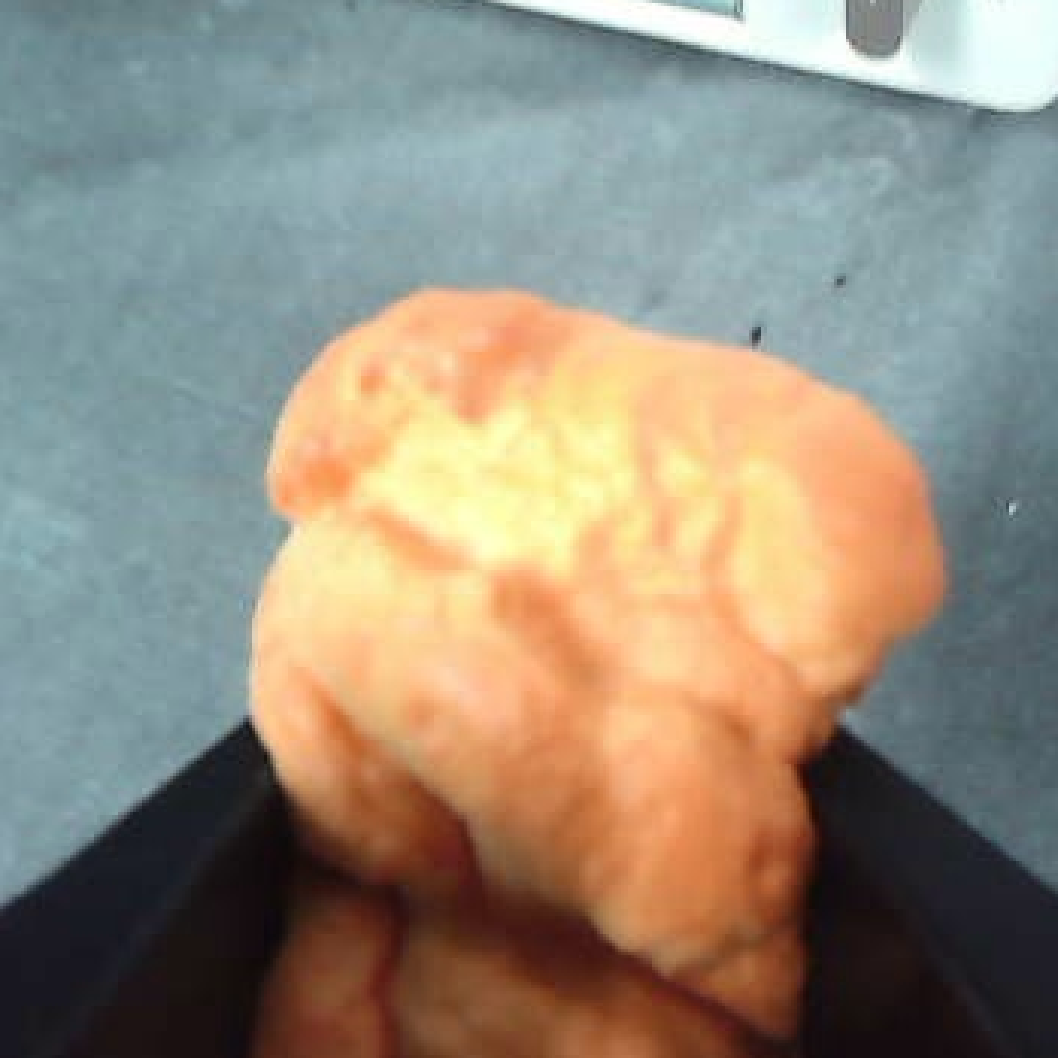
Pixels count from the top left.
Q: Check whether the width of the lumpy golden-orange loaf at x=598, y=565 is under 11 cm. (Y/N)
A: Y
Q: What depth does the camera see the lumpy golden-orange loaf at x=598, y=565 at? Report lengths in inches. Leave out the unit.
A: 4
